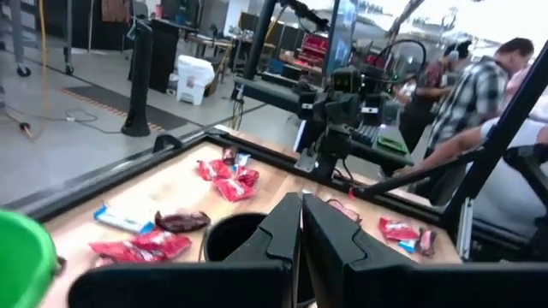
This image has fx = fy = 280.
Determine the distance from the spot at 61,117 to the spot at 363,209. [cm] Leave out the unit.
296.4
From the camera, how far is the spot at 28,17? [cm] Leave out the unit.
364.1
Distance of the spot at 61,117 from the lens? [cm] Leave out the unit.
258.3
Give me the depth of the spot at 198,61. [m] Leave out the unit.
3.970
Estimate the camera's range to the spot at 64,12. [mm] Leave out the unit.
3938
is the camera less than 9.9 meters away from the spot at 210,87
yes
